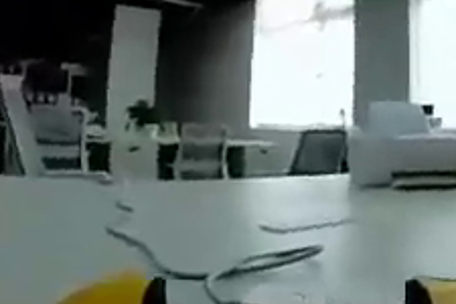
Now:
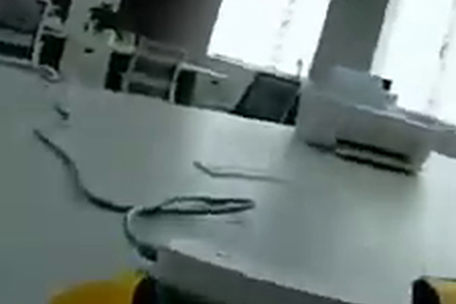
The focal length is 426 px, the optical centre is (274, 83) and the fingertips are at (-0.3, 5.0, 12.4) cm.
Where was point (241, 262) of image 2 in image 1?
[317, 300]
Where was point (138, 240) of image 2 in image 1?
[222, 300]
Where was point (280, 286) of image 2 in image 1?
out of view
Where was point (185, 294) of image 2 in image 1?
out of view
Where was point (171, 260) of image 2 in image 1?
out of view
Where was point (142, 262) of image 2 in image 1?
out of view
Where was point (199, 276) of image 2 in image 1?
out of view
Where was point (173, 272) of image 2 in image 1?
out of view
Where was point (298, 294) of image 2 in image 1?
out of view
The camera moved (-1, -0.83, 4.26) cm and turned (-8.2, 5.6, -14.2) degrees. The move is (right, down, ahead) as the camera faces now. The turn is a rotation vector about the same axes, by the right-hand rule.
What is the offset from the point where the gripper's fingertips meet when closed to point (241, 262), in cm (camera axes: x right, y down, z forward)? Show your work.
In image 1: (317, 300)
Lens distortion: too large to triangulate
Estimated depth ≈ 26.4 cm
Right of the camera ≈ -2.2 cm
Down from the camera ≈ 11.9 cm
From the fingertips = (right, down, depth) - fingertips = (-2.2, 11.9, 26.4) - (-0.3, 5.0, 12.4) = (-1.9, 6.9, 14.0) cm
Is that point where the fingertips would close? no
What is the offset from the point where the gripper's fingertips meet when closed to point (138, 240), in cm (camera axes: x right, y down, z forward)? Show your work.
In image 1: (222, 300)
Lens distortion: too large to triangulate
Estimated depth ≈ 32.1 cm
Right of the camera ≈ -11.2 cm
Down from the camera ≈ 12.9 cm
From the fingertips = (right, down, depth) - fingertips = (-11.2, 12.9, 32.1) - (-0.3, 5.0, 12.4) = (-10.9, 7.9, 19.7) cm
Is that point where the fingertips would close? no
